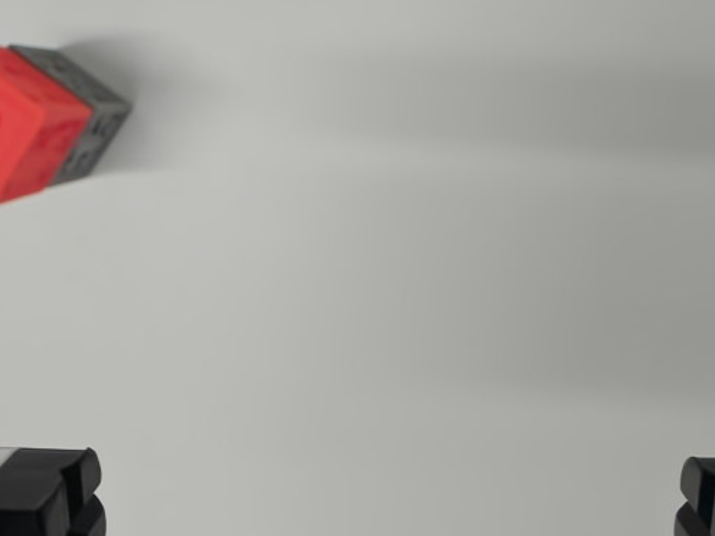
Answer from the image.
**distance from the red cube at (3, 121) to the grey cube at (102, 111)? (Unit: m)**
0.066 metres

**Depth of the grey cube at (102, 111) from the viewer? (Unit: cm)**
40.5 centimetres

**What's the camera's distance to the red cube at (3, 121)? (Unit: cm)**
34.6 centimetres

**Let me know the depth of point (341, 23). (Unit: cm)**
42.7 centimetres

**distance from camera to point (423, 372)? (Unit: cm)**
47.1 centimetres

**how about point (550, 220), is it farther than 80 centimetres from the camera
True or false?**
false

